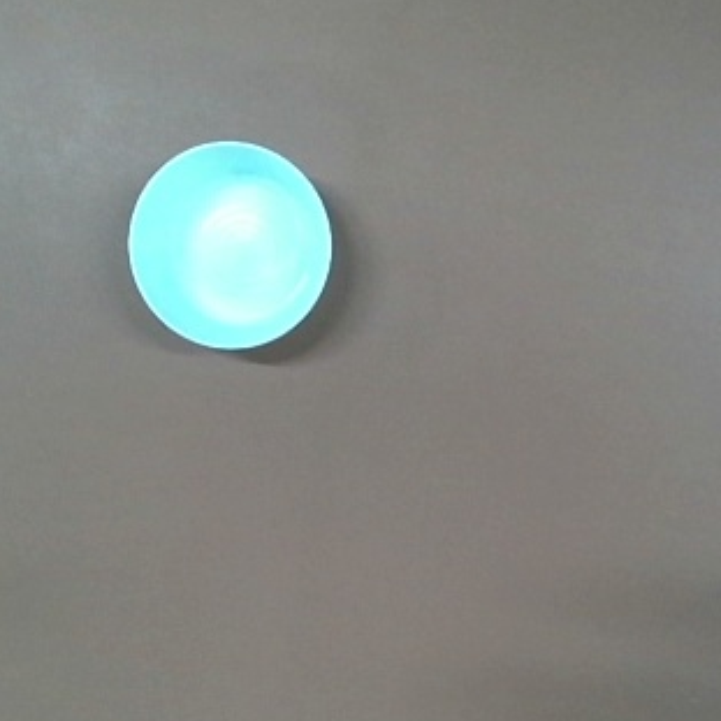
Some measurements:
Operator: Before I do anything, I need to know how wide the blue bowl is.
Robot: around 118 millimeters
